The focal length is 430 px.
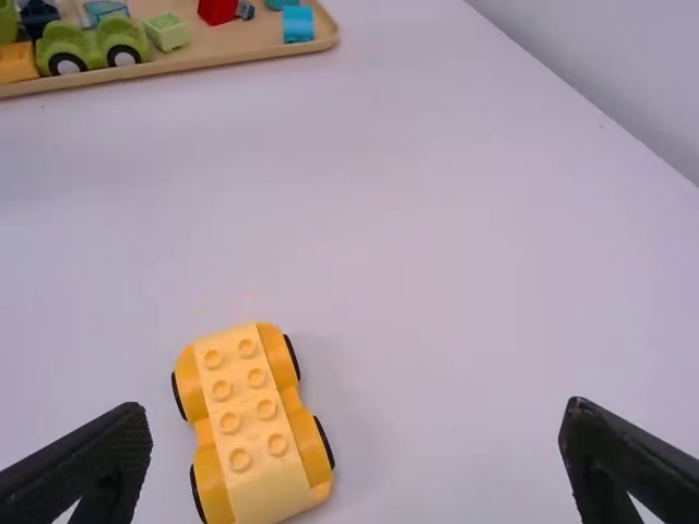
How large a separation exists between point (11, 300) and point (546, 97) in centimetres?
48.8

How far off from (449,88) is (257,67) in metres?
0.198

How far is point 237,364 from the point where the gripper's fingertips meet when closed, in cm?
12.1

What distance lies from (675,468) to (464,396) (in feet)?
0.602

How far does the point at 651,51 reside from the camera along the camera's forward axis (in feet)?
1.297

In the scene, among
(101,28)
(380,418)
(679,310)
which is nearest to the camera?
(380,418)

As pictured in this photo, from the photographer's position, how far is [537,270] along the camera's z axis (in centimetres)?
29.9

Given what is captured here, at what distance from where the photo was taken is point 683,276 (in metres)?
0.304

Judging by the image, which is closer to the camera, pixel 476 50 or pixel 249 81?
pixel 249 81

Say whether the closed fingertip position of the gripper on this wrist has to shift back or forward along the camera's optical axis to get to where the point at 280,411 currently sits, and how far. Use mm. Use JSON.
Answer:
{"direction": "forward", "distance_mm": 97}

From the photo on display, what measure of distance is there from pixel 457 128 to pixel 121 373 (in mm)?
333

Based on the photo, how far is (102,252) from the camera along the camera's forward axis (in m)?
0.285

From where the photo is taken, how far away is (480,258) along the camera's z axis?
11.87 inches

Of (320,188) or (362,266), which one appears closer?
(362,266)

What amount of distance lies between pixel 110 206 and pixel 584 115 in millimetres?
437

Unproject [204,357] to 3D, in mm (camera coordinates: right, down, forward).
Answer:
(-69, 43, 201)

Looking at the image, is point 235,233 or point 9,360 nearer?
point 9,360

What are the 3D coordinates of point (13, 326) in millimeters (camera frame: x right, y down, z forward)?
(-198, 35, 249)

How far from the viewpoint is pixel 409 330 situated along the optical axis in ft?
0.865

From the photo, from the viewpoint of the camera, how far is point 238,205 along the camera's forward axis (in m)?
0.318

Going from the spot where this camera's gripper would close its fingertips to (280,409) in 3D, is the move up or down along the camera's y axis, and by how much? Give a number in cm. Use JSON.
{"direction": "down", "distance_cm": 2.9}

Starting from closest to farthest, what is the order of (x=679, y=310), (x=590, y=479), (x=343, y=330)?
(x=590, y=479) → (x=343, y=330) → (x=679, y=310)

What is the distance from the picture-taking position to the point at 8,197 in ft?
1.018

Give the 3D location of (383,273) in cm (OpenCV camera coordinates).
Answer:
(2.2, 0.4, 28.8)

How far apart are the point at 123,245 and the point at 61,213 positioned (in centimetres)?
5.9

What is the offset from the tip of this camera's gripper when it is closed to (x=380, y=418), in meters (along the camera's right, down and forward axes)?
(0.015, 0.047, 0.135)

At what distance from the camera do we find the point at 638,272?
30.3cm
